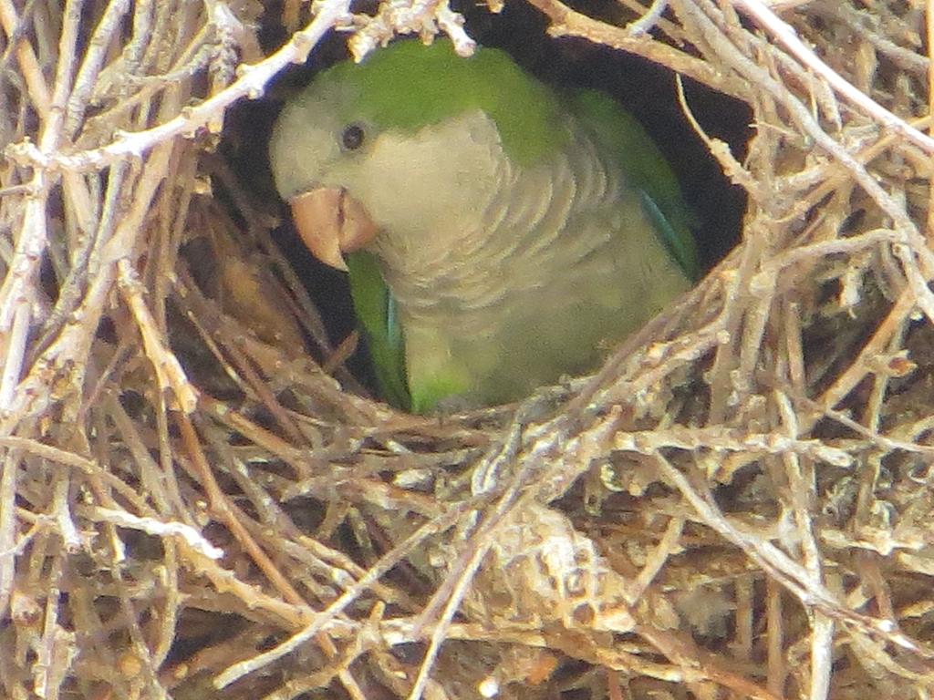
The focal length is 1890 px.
please estimate depth for the point at (x=721, y=459)
42.4 centimetres
The point at (x=571, y=437) — depth?
43.4 centimetres
i need the depth for the green parrot located at (x=479, y=220)
49.4 centimetres
Depth reading at the point at (x=835, y=572)?
42.3 centimetres
Say the depth of the point at (x=461, y=275).
50.6 centimetres
